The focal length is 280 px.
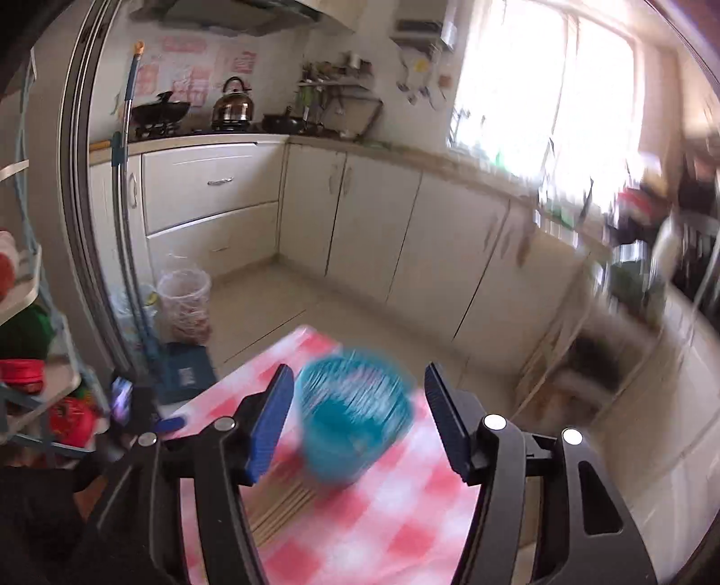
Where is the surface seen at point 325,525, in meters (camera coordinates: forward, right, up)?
(0.272, -0.046, -0.295)

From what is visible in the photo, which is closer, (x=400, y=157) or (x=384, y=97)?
(x=400, y=157)

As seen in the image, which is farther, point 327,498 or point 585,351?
point 585,351

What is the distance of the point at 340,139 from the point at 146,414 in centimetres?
162.6

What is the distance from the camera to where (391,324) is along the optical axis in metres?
1.384

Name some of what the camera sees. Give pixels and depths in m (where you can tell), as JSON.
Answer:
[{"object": "kettle", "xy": [234, 106], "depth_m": 1.062}, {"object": "teal basket", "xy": [356, 419]}]

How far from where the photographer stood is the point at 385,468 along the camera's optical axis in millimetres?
363

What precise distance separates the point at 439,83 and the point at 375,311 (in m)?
1.392

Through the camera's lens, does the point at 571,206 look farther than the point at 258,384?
Yes

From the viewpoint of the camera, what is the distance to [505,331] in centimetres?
107.9

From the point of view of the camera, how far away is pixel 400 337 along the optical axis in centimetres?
130.9

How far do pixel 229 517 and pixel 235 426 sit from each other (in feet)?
0.113

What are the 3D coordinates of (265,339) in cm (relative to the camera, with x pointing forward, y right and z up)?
(112.1, -40.1, -16.5)

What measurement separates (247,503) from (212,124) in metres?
1.594

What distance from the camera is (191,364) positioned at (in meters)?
0.892

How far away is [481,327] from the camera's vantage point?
3.730ft

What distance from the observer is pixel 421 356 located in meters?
1.227

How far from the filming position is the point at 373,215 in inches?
47.20
